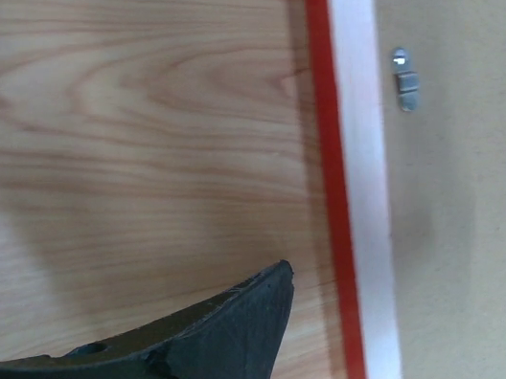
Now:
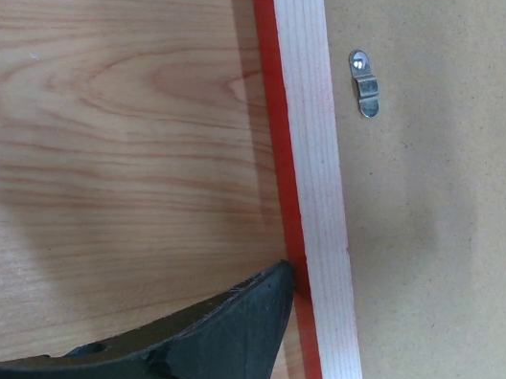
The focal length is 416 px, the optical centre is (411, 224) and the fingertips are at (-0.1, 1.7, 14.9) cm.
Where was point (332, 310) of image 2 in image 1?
[375, 293]
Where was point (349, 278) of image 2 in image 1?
[390, 262]
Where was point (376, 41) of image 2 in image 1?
[416, 39]
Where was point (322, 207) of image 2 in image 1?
[368, 195]
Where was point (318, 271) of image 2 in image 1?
[363, 256]
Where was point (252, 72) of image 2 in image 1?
[300, 69]
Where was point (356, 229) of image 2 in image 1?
[396, 216]
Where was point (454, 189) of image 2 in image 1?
[484, 180]
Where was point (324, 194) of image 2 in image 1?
[369, 183]
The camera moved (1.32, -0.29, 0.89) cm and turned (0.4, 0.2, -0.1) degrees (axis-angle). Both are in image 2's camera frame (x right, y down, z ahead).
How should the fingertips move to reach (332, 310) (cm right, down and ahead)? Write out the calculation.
Match in image 1: (375, 293)
Lens distortion: small
Without the rotation = (375, 293) rotated by (-0.4, -0.2, 0.1) degrees = (373, 296)
Shift in x = 373 - 332 = 41 px
Pixels from centre = 373 - 411 = -38 px
Depth = (focal length · move right - pixels from centre · move ahead) / shift = (416 · 1.32 - (-38) · 0.89) / 41 = (549.12 - (-33.82)) / 41 = 582.94 / 41 = 14.2 cm
Right of the camera = (x - centre x) · depth / focal length = (332 - 411) · 14.2 / 416 = -2.7 cm
Down from the camera = (y - centre y) · depth / focal length = (310 - 224) · 14.2 / 416 = 2.9 cm
Offset = (right, down, depth) - fingertips = (-2.7, 2.9, 14.2) - (-0.1, 1.7, 14.9) = (-2.6, 1.2, -0.7) cm
Is that point where the fingertips would close? maybe
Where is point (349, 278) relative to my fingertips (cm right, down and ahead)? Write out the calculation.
Match in image 1: (390, 262)
Lens distortion: small
Without the rotation = (390, 262) rotated by (-0.4, -0.2, 0.1) degrees = (388, 265)
Shift in x = 388 - 349 = 39 px
Pixels from centre = 388 - 411 = -23 px
Depth = (focal length · move right - pixels from centre · move ahead) / shift = (416 · 1.32 - (-23) · 0.89) / 39 = (549.12 - (-20.47)) / 39 = 569.59 / 39 = 14.6 cm
Right of the camera = (x - centre x) · depth / focal length = (349 - 411) · 14.6 / 416 = -2.2 cm
Down from the camera = (y - centre y) · depth / focal length = (278 - 224) · 14.6 / 416 = 1.9 cm
Offset = (right, down, depth) - fingertips = (-2.2, 1.9, 14.6) - (-0.1, 1.7, 14.9) = (-2.1, 0.2, -0.3) cm
Is that point where the fingertips would close? maybe
